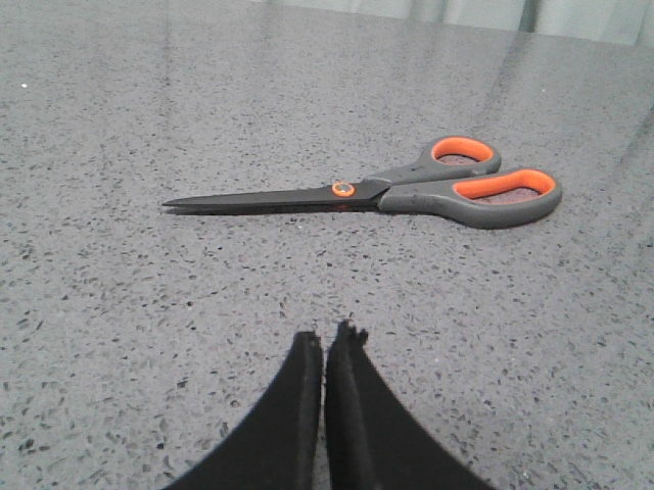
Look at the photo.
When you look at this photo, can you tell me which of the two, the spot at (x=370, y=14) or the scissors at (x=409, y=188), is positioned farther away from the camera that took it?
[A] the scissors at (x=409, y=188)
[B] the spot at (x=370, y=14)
B

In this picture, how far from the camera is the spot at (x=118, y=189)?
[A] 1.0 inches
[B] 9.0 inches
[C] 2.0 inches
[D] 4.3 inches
B

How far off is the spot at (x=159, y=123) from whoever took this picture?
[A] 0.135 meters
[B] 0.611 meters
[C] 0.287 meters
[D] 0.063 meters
C

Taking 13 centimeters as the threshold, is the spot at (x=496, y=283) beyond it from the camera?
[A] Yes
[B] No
A

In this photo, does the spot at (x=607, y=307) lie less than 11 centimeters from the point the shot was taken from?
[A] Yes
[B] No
B

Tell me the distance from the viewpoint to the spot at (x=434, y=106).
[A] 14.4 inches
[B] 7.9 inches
A

